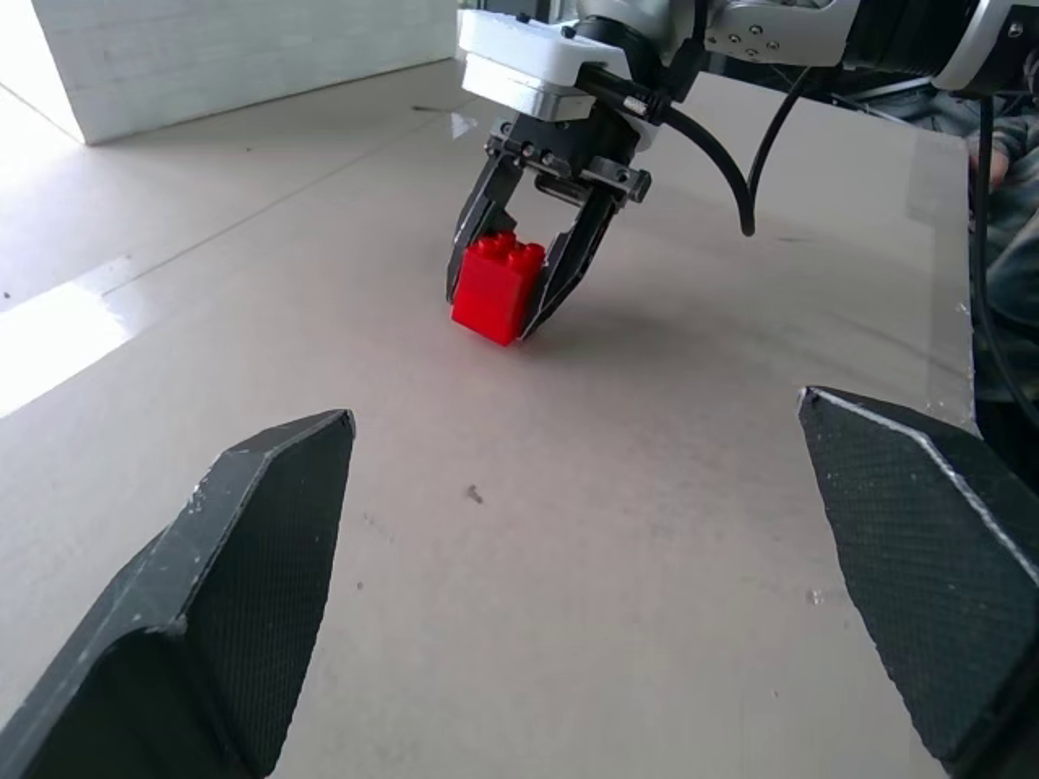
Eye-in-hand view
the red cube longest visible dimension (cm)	5
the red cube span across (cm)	3
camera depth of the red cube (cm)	28
